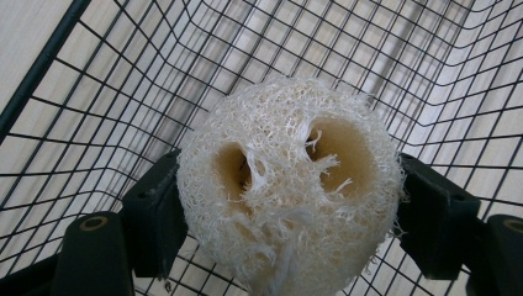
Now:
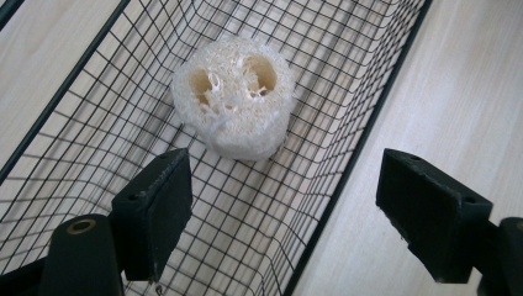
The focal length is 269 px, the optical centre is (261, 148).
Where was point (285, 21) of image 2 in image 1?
[331, 16]
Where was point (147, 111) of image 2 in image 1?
[135, 150]
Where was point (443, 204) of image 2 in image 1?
on the gripper
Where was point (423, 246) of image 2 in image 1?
on the gripper
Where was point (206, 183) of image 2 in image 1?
hidden
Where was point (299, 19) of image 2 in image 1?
[351, 13]
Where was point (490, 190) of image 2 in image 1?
out of view
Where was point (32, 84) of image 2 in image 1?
out of view
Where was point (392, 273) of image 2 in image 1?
out of view
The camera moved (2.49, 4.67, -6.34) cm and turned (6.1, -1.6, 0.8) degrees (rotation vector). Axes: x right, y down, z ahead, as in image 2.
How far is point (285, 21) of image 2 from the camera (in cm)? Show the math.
In image 1: (331, 16)
Lens distortion: small
Without the rotation = (331, 16) rotated by (-6.1, 1.6, -0.8) degrees = (334, 48)
Parallax in x = 334 − 285 = 49 px
Pixels from centre = 334 − 261 = 73 px
Depth = (focal length × move right − pixels from centre × move ahead) ÷ parallax = (269 × 2.49 − 73 × (-6.34)) ÷ 49 = (669.81 − (-462.82)) ÷ 49 = 1132.63 ÷ 49 = 23.1 cm
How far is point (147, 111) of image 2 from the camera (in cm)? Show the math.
In image 1: (135, 150)
Lens distortion: small
Without the rotation = (135, 150) rotated by (-6.1, 1.6, -0.8) degrees = (143, 180)
Parallax in y = 180 − 111 = 69 px
Pixels from centre = 180 − 148 = 32 px
Depth = (focal length × move down − pixels from centre × move ahead) ÷ parallax = (269 × 4.67 − 32 × (-6.34)) ÷ 69 = (1256.23 − (-202.88)) ÷ 69 = 1459.11 ÷ 69 = 21.1 cm
